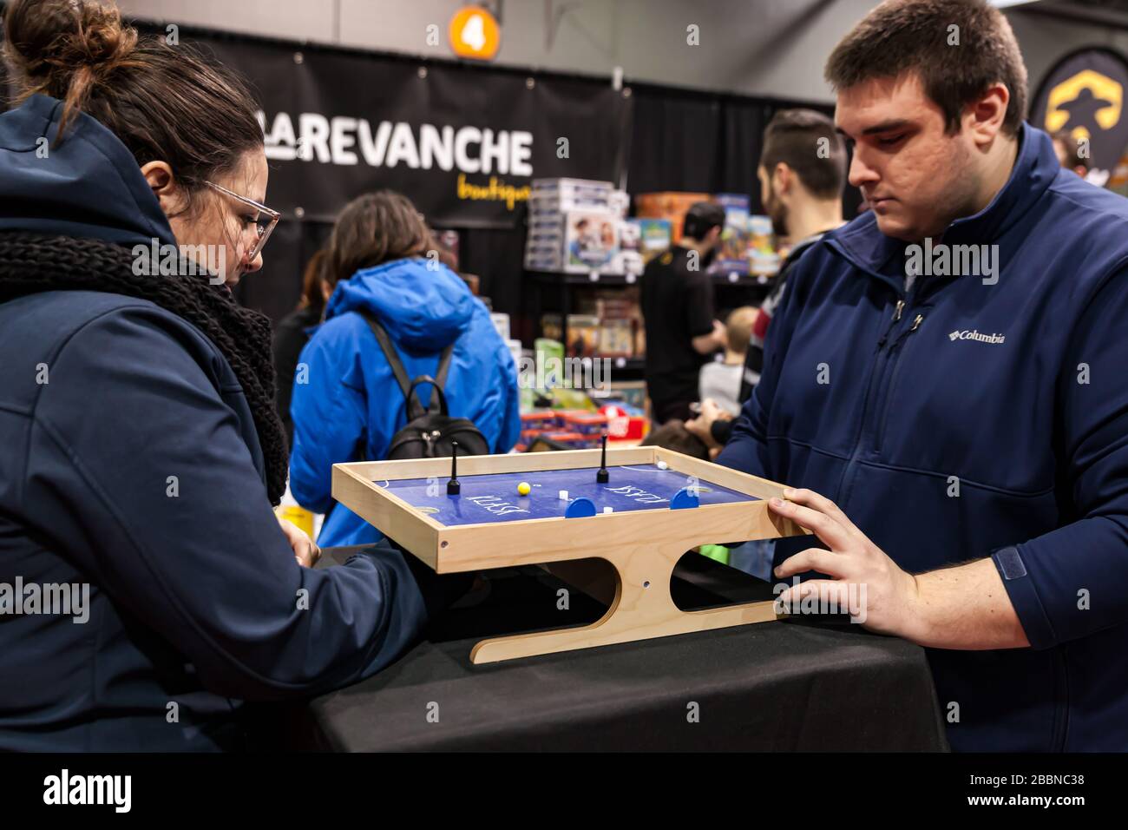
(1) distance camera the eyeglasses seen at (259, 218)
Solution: 186.9 centimetres
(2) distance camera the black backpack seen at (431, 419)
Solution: 282.5 centimetres
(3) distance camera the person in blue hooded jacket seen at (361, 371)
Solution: 302.9 centimetres
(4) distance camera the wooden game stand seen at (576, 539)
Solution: 169.2 centimetres
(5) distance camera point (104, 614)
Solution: 158.8 centimetres
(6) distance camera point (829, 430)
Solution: 218.3 centimetres
